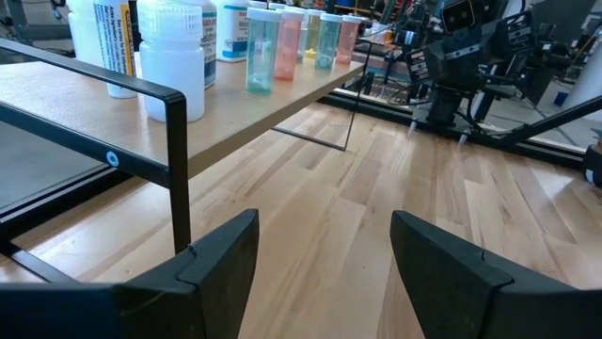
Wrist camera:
From the wrist camera's point of view, how high or low is the pink vial at x=352, y=22 relative to the gripper's aim (millimeters)?
Estimate: 105 millimetres up.
In the direction the gripper is pointing, how far off is the pink vial at x=352, y=22 (millimeters)?
Close to 354 millimetres.
Where does the pink vial at x=352, y=22 sit, left or right, with respect to the gripper?
Right, that's it.
I need to know whether the white bottle at x=170, y=18 is less than 60 millimetres from the hand's fingertips.
no
